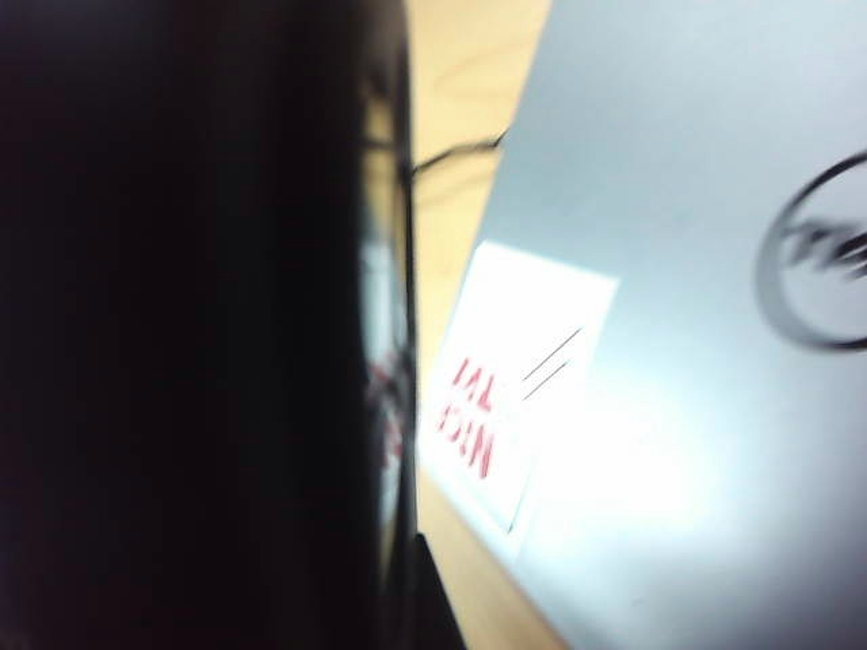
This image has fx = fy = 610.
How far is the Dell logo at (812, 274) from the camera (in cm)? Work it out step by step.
True size ≈ 3.6 cm
Opposite edges: (812, 180), (812, 347)
Size in the image = 347 - 180 = 167 px
Distance from the camera = focal length * true size / size in the image = 610 * 3.6 / 167 = 13.1 cm
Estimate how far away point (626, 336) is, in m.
0.171
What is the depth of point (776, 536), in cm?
12.3
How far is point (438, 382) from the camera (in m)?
0.267
